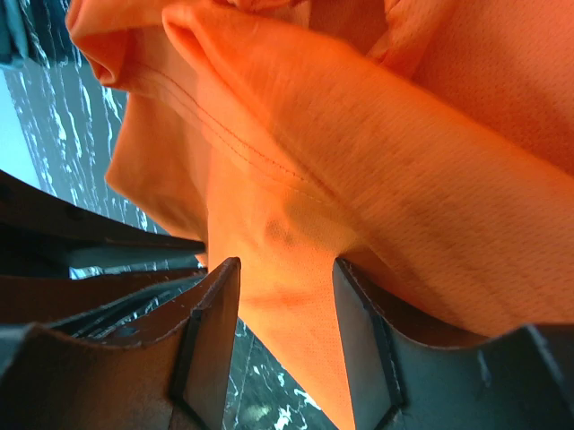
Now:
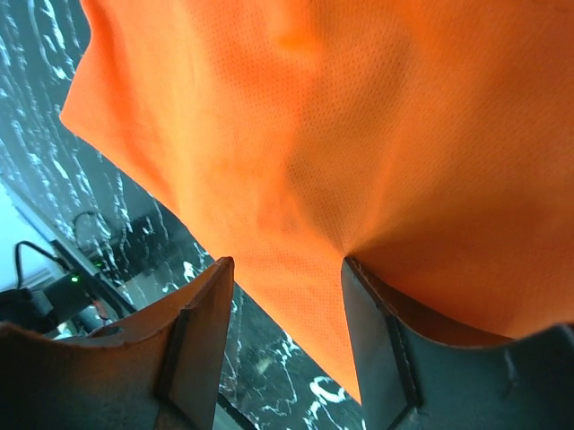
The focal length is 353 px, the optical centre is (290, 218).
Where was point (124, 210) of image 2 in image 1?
hidden
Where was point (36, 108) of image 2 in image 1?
[94, 191]
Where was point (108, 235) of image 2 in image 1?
hidden
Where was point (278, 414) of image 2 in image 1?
out of view
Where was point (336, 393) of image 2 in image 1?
out of view
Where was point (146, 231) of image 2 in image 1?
hidden
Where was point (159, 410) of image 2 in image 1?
on the gripper
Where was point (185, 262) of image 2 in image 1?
hidden
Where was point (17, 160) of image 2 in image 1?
hidden
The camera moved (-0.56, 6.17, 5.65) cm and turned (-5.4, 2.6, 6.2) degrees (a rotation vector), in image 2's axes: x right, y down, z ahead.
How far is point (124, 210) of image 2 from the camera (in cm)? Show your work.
In image 1: hidden, so can't triangulate
Depth by eye: about 30.9 cm
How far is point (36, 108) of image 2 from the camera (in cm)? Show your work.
In image 1: (94, 191)
Lens distortion: small
Without the rotation = (94, 191) rotated by (5.4, -2.6, -6.2) degrees = (67, 179)
Disparity in y = 179 - 108 = 71 px
Pixels from centre = 179 - 218 = -39 px
Depth = (focal length * move down - pixels from centre * move ahead) / disparity = (353 * 6.17 - (-39) * 5.65) / 71 = (2178.01 - (-220.35)) / 71 = 2398.36 / 71 = 33.8 cm
